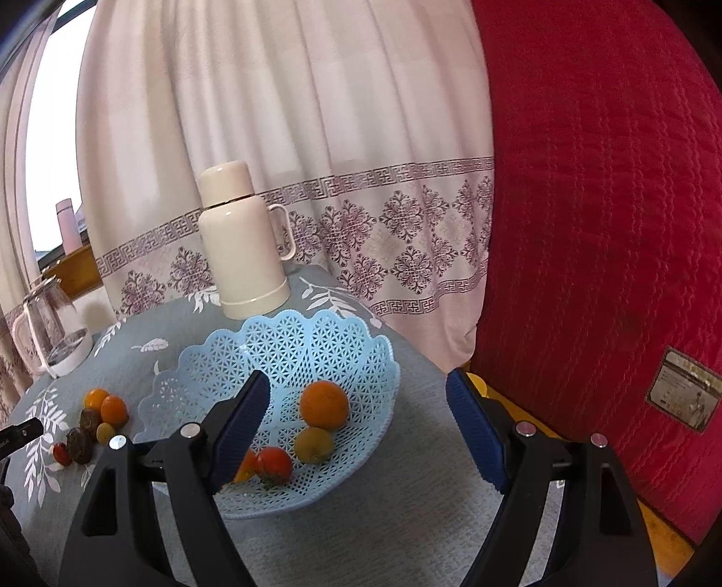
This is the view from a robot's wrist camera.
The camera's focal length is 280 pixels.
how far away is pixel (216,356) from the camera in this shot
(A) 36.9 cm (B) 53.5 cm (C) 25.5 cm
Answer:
C
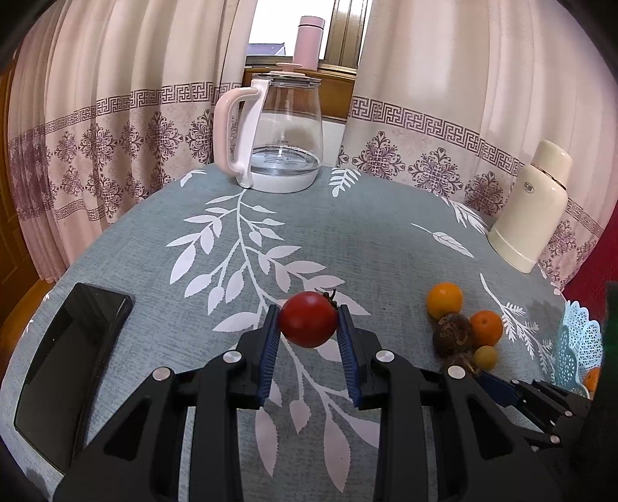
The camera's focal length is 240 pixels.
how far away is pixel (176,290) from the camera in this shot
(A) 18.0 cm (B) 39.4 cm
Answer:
A
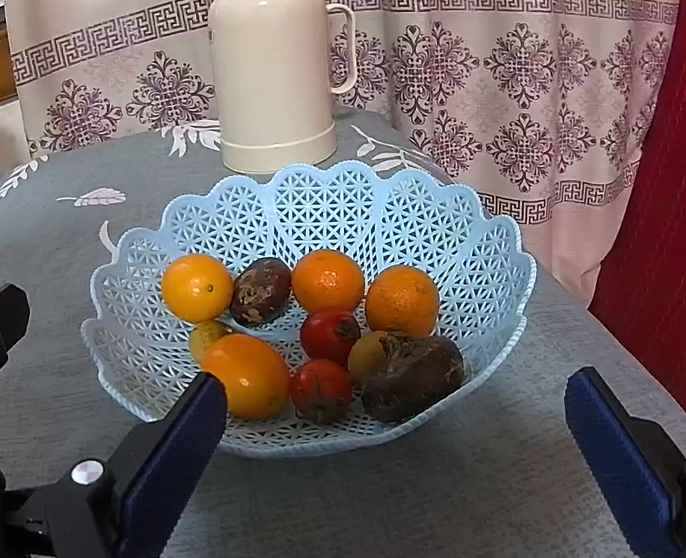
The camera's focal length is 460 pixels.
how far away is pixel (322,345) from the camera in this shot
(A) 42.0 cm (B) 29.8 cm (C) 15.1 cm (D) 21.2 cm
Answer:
D
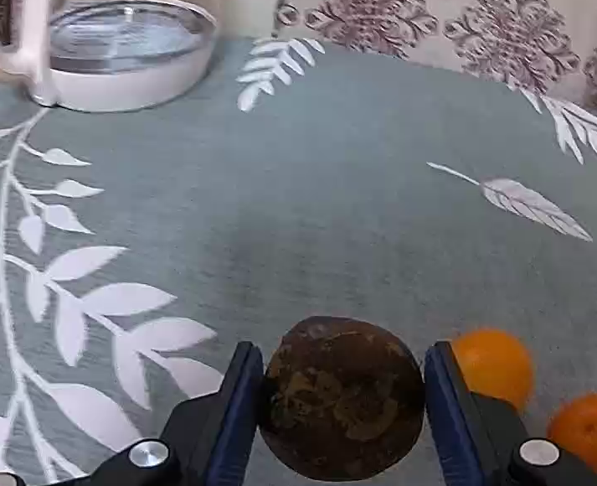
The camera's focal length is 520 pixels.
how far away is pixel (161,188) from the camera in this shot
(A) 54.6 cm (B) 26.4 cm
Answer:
B
